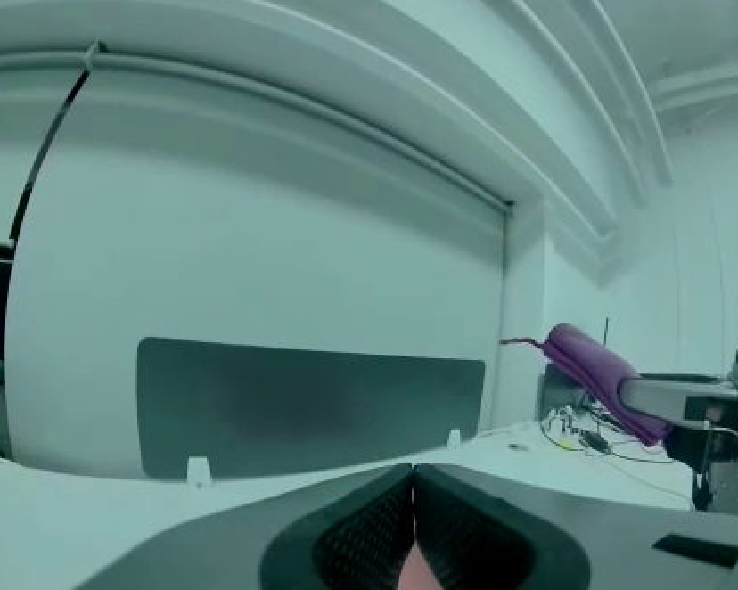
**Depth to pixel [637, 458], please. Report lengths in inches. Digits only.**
17.8

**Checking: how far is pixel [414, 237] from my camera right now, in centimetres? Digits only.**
96.4

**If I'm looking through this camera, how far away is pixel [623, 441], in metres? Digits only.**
0.597

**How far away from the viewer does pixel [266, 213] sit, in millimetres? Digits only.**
736

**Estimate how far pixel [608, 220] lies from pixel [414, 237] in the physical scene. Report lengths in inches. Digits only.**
61.3

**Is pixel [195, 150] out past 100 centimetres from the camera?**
no

